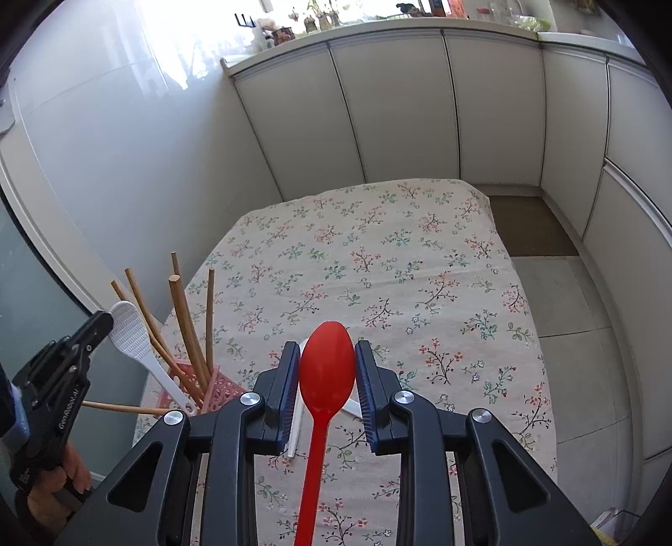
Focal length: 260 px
(1) closest to cam between point (470, 381) and point (525, 255)? Tell me briefly.
Solution: Point (470, 381) is nearer the lens.
(2) closest to cam between point (235, 249) and point (337, 102)? Tell me briefly.
Solution: Point (235, 249) is nearer the lens.
(3) closest to cam between point (257, 69) and point (439, 306)? Tell me briefly.
Solution: Point (439, 306) is nearer the lens.
(4) Where along the depth axis is point (184, 283), counting from the camera? Tell me briefly.
Solution: The depth is 63 centimeters.
(5) Point (337, 102) to point (184, 283), how far? Tell me briefly.
Solution: The distance is about 80 centimeters.
